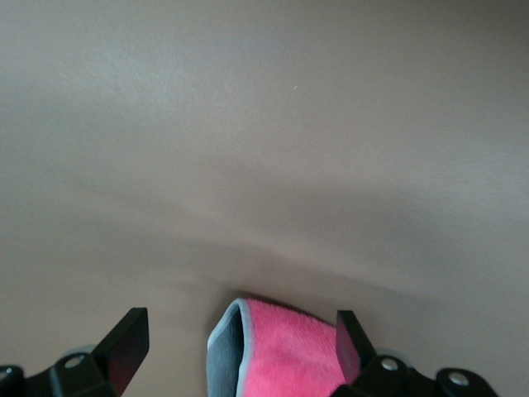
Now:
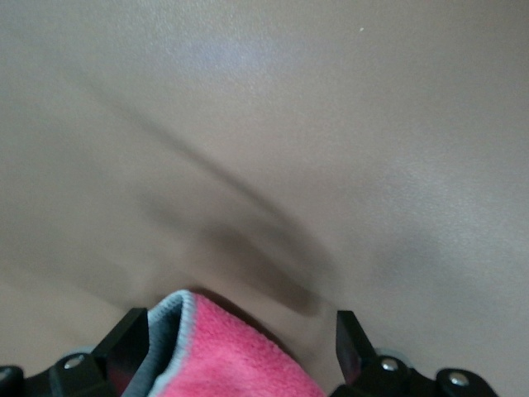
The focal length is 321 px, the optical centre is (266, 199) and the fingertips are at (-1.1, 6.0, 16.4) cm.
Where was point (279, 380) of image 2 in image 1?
[323, 340]
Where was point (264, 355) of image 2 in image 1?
[307, 326]
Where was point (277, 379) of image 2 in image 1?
[321, 340]
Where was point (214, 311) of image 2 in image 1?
[262, 306]
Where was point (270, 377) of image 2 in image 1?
[316, 341]
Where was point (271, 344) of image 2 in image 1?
[310, 318]
